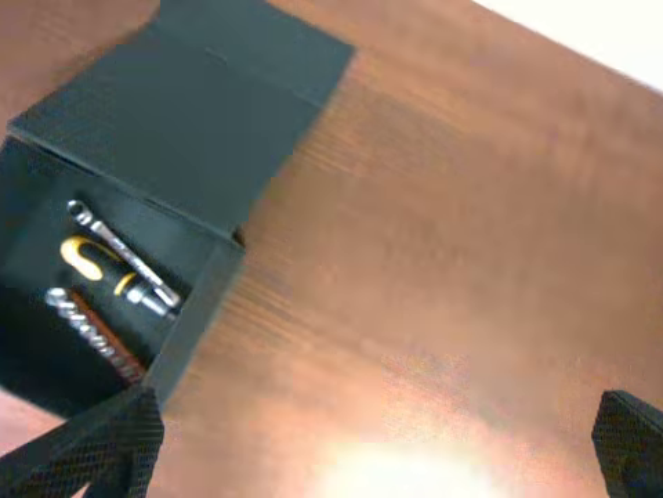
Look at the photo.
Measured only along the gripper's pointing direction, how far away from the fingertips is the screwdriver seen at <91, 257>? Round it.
approx. 29 centimetres
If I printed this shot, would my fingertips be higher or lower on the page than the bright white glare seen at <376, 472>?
higher
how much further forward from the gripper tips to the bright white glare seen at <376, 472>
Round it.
approx. 24 centimetres
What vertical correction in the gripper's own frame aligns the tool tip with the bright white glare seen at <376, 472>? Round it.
down 31 centimetres
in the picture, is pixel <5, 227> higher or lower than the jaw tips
higher
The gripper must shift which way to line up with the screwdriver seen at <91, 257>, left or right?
left
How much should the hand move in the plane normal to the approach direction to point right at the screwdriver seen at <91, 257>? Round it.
left 26 centimetres / down 11 centimetres
